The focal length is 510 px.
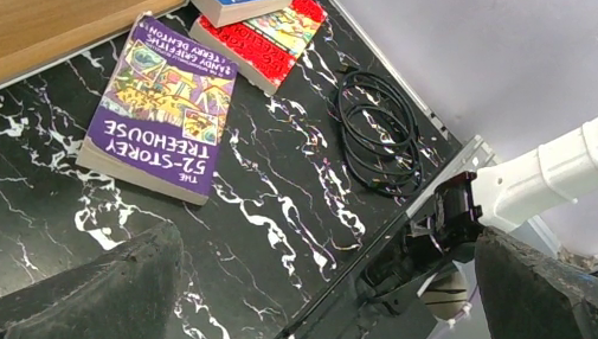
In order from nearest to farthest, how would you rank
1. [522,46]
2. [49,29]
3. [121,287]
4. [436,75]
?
[121,287]
[49,29]
[522,46]
[436,75]

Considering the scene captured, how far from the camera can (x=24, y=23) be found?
0.544 m

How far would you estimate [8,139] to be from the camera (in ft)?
1.624

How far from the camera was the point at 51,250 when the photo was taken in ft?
1.537

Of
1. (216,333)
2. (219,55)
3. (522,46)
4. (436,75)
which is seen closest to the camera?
(216,333)

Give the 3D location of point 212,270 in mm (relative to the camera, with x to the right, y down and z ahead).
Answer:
(-87, 104, 531)

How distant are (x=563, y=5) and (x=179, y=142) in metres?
0.551

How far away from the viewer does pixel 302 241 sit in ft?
1.973

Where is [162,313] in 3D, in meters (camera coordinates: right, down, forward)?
(-0.036, 0.038, 0.137)

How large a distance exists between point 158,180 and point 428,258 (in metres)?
0.332

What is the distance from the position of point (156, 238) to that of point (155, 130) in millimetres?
430

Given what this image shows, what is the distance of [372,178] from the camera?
2.300 ft

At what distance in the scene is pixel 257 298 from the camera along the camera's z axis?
0.540m

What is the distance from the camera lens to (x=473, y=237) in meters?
0.557

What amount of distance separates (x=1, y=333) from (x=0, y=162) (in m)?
0.467

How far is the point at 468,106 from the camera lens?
0.851 metres

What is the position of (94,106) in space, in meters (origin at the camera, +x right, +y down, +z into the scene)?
(-0.214, -0.066, 0.552)

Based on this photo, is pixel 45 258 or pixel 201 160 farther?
pixel 201 160

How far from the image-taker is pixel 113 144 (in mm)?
508

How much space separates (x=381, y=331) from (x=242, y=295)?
178 mm

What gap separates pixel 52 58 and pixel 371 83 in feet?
1.465

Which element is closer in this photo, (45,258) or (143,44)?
(45,258)

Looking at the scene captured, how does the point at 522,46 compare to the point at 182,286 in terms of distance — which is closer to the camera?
the point at 182,286
